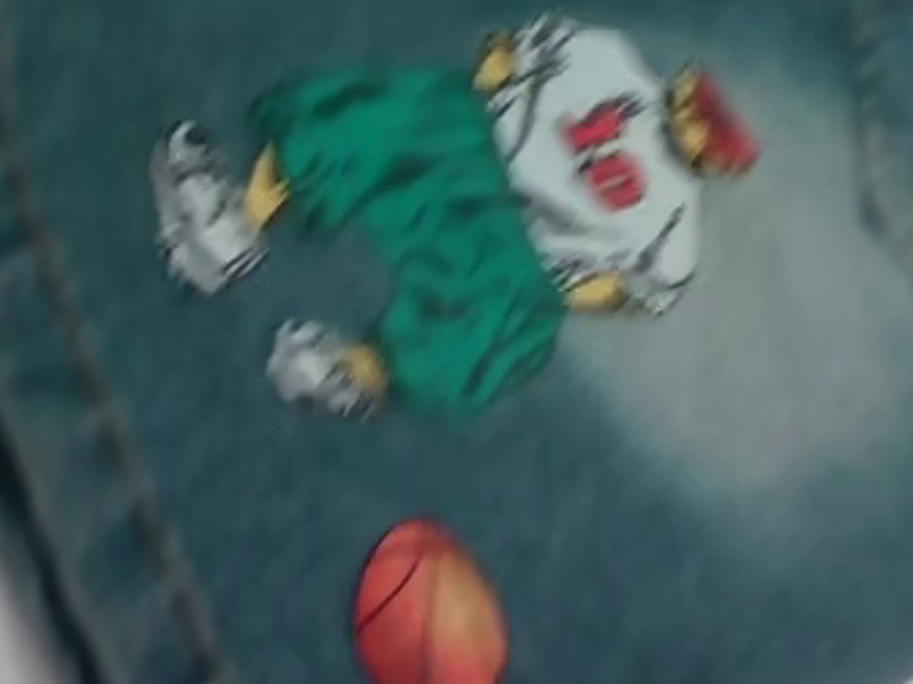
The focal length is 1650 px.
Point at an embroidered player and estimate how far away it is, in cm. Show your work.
Pixel: (527, 186)
Endpoints: (427, 70), (510, 389)
Span in pixels = sqrt((510 - 427)^2 + (389 - 70)^2) = 330 px
Real span: about 5.6 cm
Distance = focal length * real span / span in pixels = 1650 * 5.6 / 330 = 28.0 cm
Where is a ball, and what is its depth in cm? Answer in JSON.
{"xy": [431, 633], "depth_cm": 23.1}
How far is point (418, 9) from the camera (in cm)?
28.8
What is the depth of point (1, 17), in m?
0.213
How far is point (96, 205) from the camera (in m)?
0.219
